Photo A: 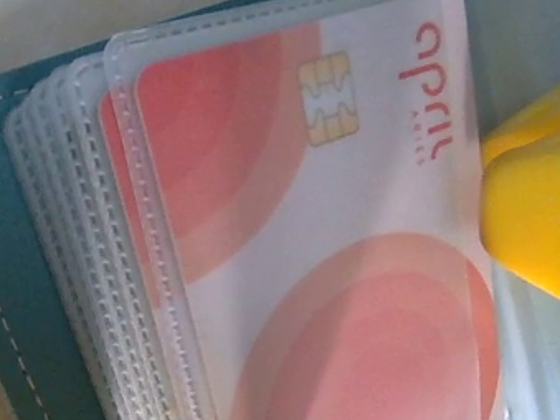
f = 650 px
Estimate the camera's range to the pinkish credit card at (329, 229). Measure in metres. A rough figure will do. approx. 0.09 meters
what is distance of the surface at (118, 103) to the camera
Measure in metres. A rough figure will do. approx. 0.07 meters
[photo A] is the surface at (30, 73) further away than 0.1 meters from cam no
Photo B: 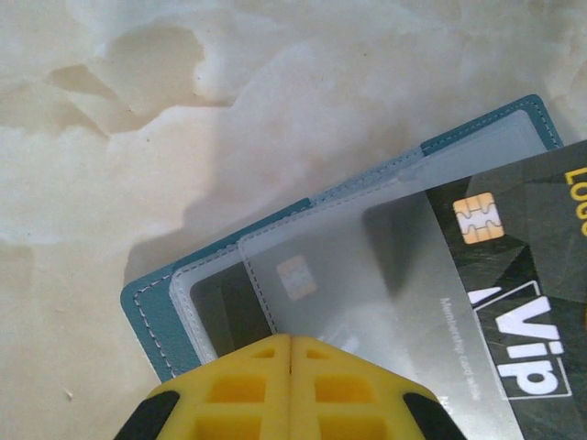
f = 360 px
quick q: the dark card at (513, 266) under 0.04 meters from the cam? no
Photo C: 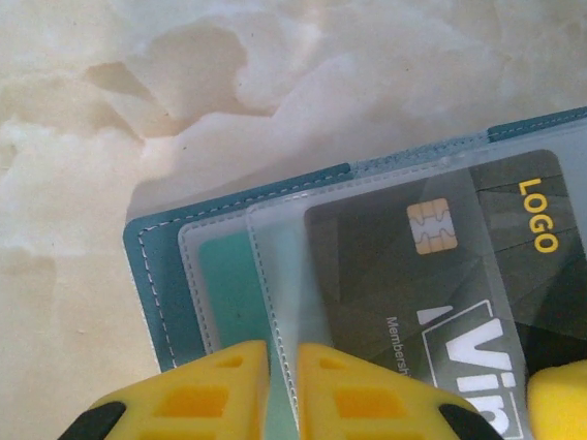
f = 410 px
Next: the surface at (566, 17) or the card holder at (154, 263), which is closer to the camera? the card holder at (154, 263)
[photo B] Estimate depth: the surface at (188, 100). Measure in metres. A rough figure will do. approx. 0.10 meters
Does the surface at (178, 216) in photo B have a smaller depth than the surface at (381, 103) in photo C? yes
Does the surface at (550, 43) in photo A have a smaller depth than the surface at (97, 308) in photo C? no
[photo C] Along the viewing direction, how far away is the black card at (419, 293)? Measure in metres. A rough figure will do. approx. 0.09 meters
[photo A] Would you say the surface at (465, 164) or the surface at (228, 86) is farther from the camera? the surface at (465, 164)
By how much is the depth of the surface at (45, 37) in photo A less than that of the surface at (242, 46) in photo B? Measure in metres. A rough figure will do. 0.02 meters
